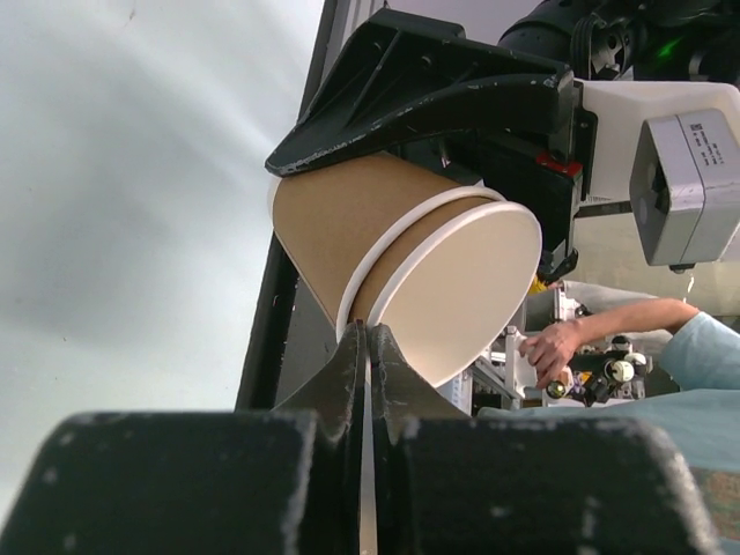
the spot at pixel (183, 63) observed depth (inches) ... 12.2
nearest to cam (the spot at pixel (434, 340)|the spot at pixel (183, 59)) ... spot at pixel (434, 340)
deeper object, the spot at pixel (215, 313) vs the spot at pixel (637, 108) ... spot at pixel (215, 313)
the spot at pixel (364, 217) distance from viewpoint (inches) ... 6.2
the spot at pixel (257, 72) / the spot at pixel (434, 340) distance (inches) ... 11.8
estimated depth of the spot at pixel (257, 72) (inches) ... 14.9
